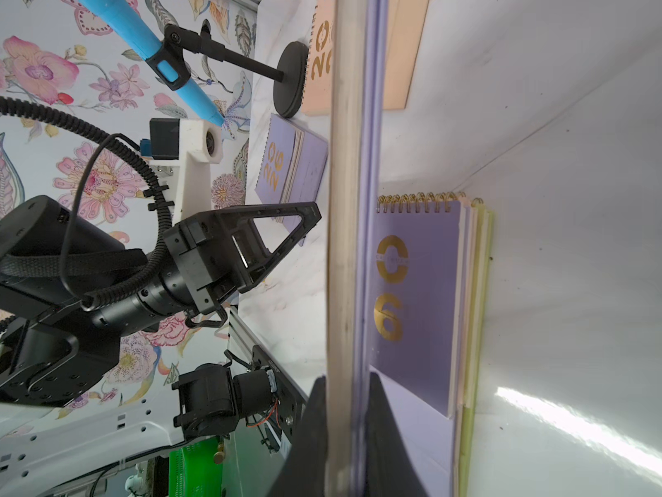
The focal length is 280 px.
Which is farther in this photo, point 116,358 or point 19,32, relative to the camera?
point 19,32

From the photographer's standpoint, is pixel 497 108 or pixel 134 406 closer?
pixel 497 108

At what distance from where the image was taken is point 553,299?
16.7 centimetres

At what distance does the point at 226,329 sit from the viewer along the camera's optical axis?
2.555ft

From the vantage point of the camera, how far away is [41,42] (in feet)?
1.713

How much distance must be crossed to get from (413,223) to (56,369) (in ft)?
0.934

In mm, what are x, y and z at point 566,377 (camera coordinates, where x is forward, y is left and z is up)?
(163, -141, -72)

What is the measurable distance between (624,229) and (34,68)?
0.856m

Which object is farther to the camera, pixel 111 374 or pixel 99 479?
pixel 111 374

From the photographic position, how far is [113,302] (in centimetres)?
20.4

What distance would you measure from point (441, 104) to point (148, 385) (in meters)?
0.825

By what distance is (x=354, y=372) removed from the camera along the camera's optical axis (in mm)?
73

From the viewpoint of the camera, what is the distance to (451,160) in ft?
0.742

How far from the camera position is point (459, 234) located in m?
0.177

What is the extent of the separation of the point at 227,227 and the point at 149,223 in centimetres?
54.7

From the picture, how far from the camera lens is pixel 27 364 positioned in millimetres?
208

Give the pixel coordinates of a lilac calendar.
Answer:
(350, 214)

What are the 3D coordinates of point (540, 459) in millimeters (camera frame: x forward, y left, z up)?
(174, -132, -123)
